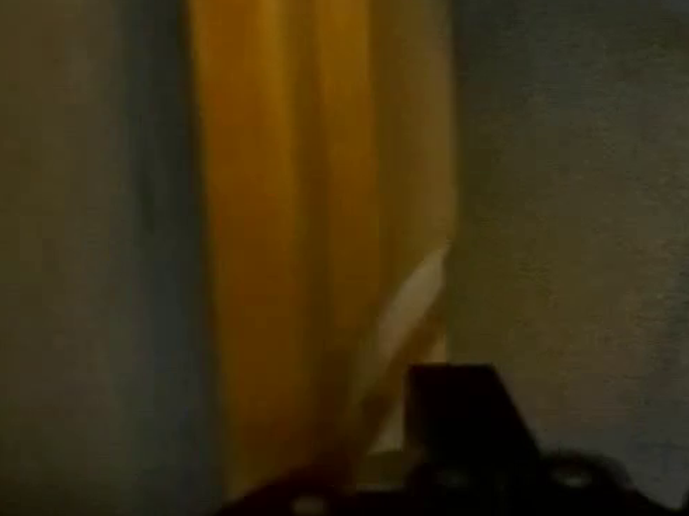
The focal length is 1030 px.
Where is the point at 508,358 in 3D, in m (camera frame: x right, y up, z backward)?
(0.134, -0.084, -0.862)

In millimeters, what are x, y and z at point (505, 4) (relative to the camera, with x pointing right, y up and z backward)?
(124, 197, -824)

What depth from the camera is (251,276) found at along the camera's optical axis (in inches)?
5.35

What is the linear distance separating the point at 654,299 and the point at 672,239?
0.049 metres

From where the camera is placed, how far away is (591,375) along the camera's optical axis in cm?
85.0

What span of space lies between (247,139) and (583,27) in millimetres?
726

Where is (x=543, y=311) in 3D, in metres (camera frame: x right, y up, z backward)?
(0.160, -0.045, -0.851)

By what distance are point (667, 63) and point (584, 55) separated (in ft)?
0.200

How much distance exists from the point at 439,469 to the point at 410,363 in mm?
41

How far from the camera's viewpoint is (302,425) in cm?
13.9

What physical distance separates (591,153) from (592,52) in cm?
7.7

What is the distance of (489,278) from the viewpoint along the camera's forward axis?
0.856m

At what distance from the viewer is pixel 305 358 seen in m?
0.138

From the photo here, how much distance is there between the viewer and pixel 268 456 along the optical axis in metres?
0.139

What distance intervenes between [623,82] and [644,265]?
0.144 m

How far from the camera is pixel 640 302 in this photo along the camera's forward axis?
2.740ft

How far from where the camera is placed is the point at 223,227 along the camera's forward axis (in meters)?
0.135

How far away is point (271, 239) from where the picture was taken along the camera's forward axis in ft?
0.444
